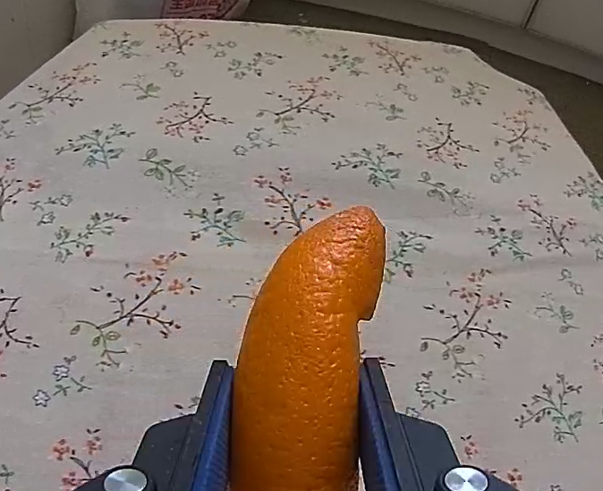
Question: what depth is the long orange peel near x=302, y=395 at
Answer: 10.4 cm.

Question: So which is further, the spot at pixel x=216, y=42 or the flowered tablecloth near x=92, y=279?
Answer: The spot at pixel x=216, y=42.

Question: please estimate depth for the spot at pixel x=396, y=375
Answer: 30.3 cm.

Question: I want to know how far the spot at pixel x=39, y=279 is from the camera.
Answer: 30.3 cm.

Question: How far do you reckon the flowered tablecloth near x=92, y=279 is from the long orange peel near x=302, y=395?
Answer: 24.0 cm.

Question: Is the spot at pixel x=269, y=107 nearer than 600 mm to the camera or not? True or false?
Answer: True.

